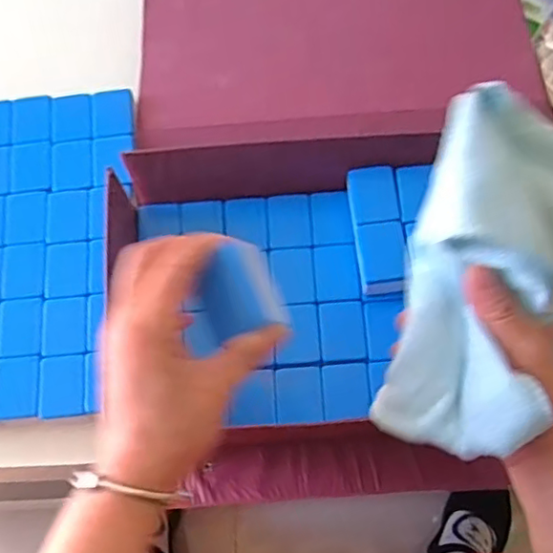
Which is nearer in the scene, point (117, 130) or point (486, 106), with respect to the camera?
point (486, 106)

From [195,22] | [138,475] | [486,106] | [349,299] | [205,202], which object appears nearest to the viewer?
[138,475]

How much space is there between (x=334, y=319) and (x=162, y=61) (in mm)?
315

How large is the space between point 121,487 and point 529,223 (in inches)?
9.19

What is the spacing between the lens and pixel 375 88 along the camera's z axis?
0.586m

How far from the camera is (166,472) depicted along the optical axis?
27.7cm

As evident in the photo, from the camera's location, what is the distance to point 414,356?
0.328m

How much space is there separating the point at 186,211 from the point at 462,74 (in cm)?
28.8

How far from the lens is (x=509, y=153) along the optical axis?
30.4cm

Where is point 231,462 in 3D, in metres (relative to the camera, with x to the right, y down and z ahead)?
(-0.035, 0.144, 0.446)

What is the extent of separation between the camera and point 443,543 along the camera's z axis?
2.338 feet

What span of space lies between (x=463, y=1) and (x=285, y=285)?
1.203ft

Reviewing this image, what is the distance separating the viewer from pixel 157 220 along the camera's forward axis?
0.532 meters

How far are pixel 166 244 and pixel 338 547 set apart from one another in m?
1.418

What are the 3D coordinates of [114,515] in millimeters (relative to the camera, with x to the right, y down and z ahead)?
(-76, 112, 269)

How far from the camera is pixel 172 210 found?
532 mm

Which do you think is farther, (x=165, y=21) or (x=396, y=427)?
(x=165, y=21)

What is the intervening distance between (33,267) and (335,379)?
268 mm

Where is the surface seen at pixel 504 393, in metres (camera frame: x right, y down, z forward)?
(0.116, 0.060, 0.293)

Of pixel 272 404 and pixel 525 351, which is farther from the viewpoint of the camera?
pixel 272 404

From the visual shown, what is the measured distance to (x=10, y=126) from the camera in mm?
590

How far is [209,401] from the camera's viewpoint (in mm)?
293

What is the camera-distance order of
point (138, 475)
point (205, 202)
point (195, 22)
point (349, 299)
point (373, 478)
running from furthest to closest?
point (195, 22)
point (205, 202)
point (349, 299)
point (373, 478)
point (138, 475)
